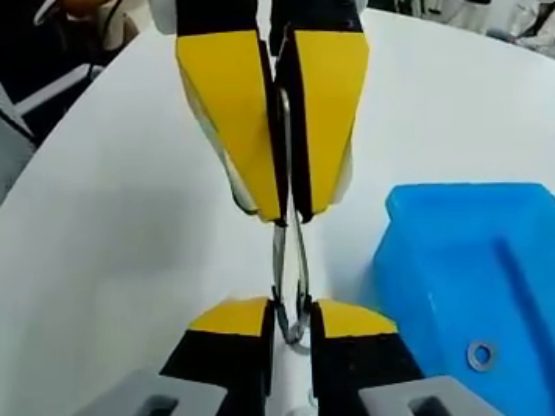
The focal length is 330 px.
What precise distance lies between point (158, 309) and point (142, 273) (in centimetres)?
2.3

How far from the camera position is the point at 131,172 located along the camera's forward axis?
0.22 m

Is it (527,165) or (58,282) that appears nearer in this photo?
(58,282)

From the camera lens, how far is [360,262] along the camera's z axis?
0.18 m

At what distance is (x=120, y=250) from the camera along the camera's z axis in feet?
0.57

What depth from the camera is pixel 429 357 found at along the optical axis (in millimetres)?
111

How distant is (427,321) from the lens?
0.12 metres

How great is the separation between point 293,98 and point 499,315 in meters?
0.18

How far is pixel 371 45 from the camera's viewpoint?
0.43 meters

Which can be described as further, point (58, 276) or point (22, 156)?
point (22, 156)

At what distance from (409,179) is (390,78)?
180 mm

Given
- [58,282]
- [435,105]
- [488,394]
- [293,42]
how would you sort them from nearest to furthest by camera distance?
[293,42]
[488,394]
[58,282]
[435,105]

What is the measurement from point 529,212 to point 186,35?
21.4 centimetres

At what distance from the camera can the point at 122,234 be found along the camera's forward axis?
7.14 inches

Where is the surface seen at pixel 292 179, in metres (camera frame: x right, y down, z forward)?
(0.004, -0.007, 0.082)

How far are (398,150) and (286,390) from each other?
0.20 m

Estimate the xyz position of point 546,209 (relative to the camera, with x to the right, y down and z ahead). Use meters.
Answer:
(0.167, 0.009, 0.156)

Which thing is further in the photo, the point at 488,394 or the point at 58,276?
the point at 58,276

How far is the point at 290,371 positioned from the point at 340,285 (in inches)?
2.18

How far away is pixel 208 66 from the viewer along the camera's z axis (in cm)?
7.3

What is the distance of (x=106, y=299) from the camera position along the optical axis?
0.501 ft

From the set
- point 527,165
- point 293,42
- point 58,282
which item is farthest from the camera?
point 527,165

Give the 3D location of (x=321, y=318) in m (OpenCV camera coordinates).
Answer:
(0.013, 0.034, 0.097)
